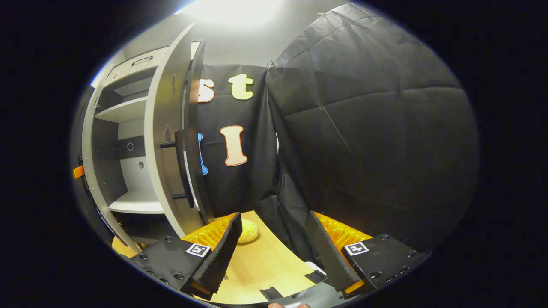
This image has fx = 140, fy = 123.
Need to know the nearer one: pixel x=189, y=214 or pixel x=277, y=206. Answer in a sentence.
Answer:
It's pixel x=189, y=214.
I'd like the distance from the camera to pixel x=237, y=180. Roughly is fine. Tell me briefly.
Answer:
38 inches or so.
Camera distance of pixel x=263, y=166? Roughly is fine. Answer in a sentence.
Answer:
It's 41 inches away.
